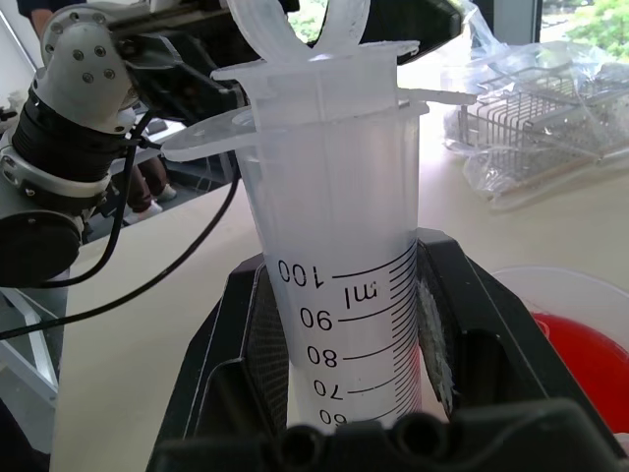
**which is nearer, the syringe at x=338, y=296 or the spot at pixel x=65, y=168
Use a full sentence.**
Between the syringe at x=338, y=296 and the spot at pixel x=65, y=168, the one closer to the camera is the syringe at x=338, y=296.

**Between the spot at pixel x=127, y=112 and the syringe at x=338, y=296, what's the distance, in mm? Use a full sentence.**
The syringe at x=338, y=296 lies at a distance from the spot at pixel x=127, y=112 of about 218 mm.

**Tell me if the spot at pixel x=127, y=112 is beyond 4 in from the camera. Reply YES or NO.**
YES

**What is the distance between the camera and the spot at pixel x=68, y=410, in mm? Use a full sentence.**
The z-distance from the camera to the spot at pixel x=68, y=410 is 303 mm.

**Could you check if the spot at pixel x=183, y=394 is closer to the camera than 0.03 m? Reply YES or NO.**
NO

